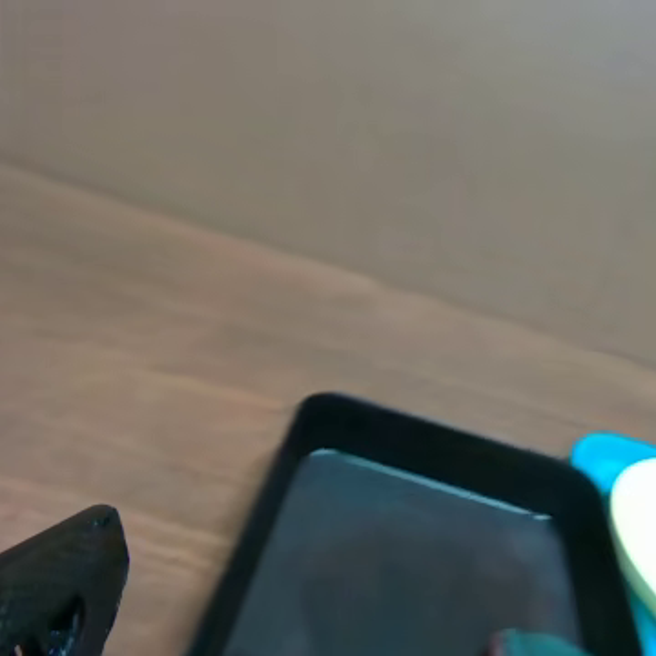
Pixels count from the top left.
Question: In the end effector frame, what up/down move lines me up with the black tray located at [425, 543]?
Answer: Down 18.1 cm

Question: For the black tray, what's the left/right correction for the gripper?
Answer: Right 0.7 cm

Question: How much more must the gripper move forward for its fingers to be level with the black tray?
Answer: 17.4 cm

